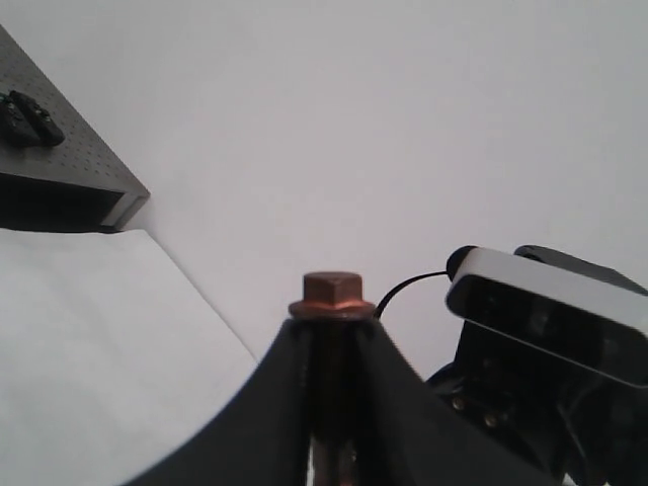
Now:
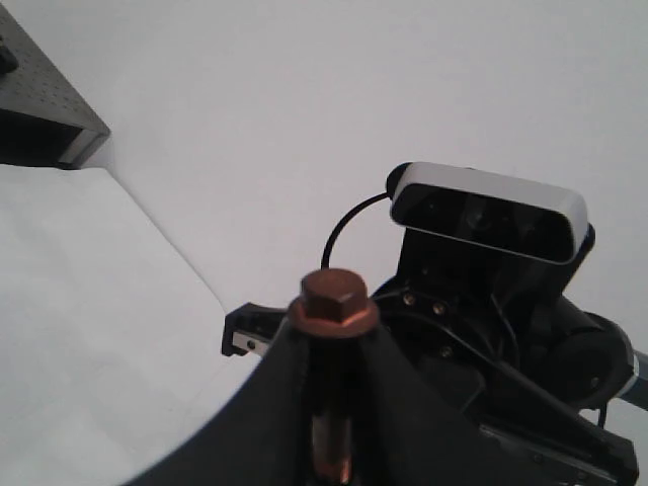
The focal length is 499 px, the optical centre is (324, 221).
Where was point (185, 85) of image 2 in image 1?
[219, 147]
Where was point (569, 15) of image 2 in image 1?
[595, 61]
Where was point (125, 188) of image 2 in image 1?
[163, 248]
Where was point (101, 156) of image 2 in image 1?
[141, 218]
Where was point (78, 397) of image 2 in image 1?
[117, 467]
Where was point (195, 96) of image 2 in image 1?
[229, 157]
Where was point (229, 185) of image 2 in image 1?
[262, 241]
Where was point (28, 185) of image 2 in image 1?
[72, 252]
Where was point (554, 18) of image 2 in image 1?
[579, 65]
